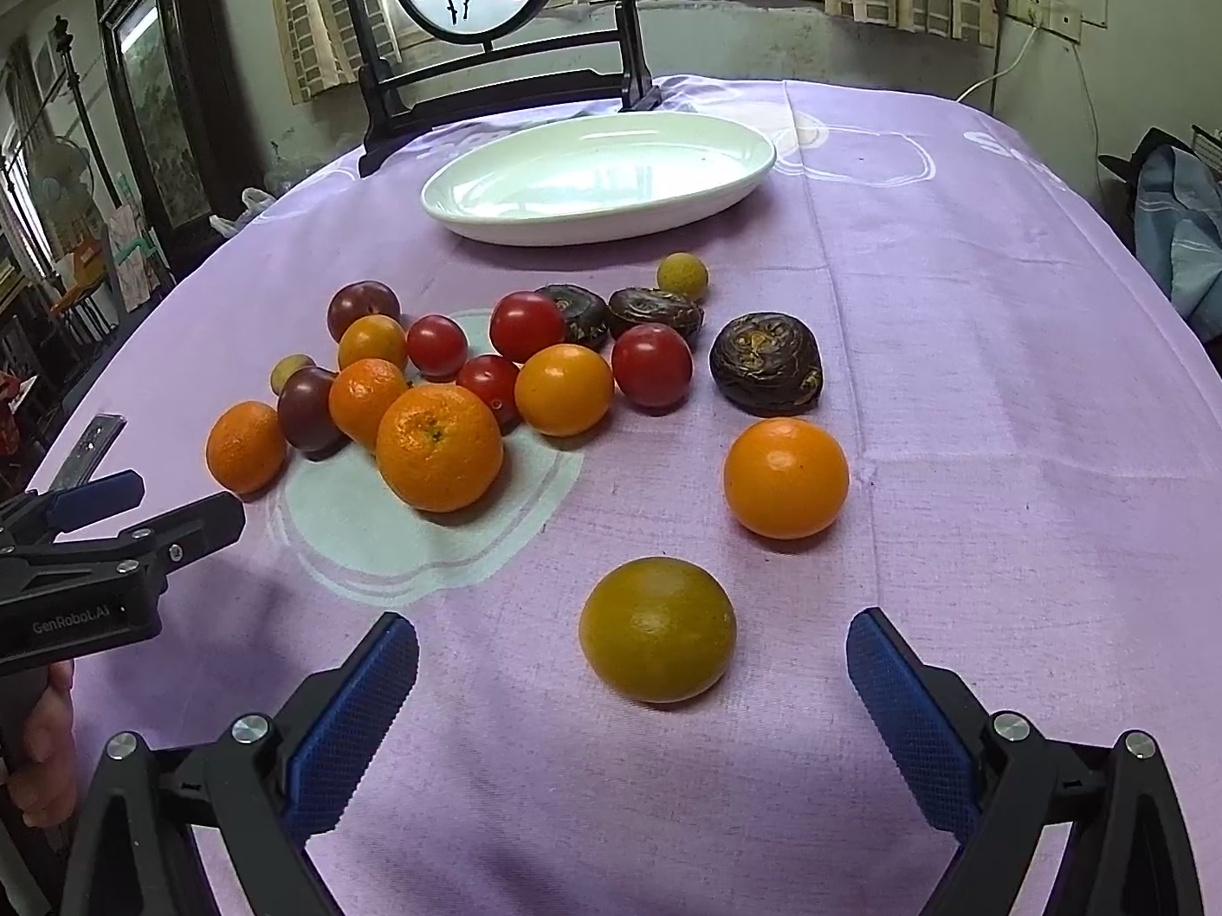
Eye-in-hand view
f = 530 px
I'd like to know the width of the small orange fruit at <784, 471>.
3.8 centimetres.
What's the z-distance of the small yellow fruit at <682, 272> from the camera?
24.4 centimetres.
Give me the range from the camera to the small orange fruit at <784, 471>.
14.7 centimetres.
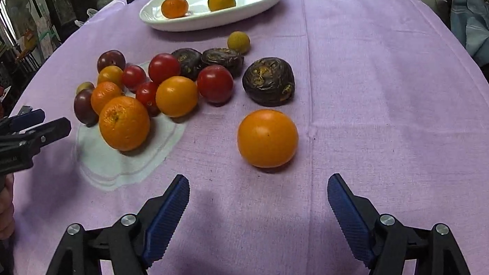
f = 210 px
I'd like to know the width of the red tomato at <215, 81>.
3.0 centimetres.
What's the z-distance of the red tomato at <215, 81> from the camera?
16.6 centimetres.
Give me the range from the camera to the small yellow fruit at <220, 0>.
27.4 centimetres.
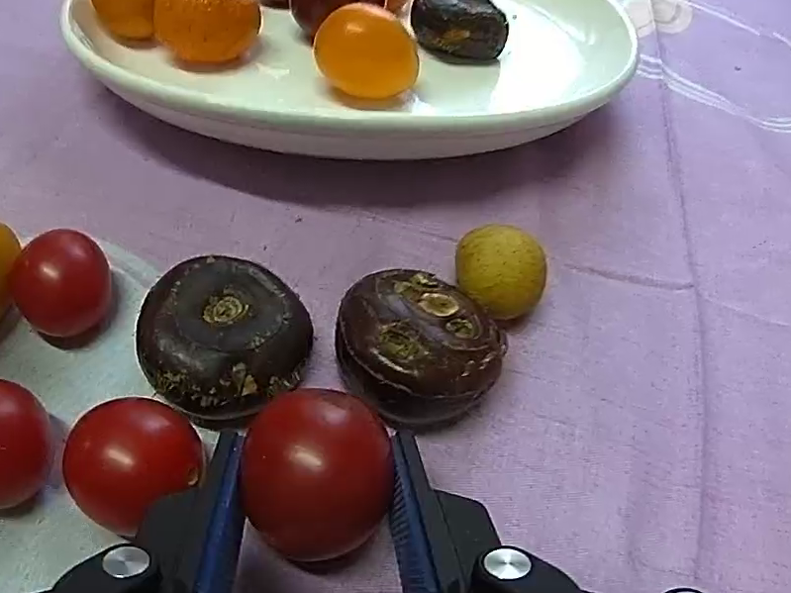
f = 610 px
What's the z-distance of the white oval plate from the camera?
24.7 centimetres.
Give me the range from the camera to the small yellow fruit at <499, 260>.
15.4 centimetres.
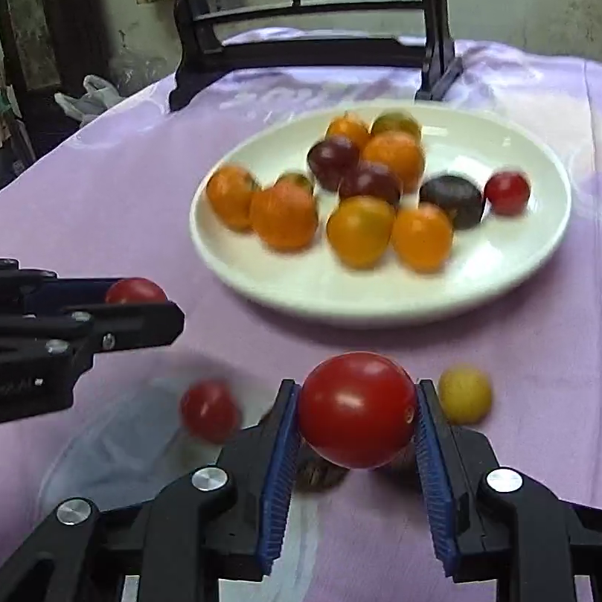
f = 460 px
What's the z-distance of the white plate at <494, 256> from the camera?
27.1 centimetres.
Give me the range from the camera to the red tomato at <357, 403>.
10.2 centimetres.
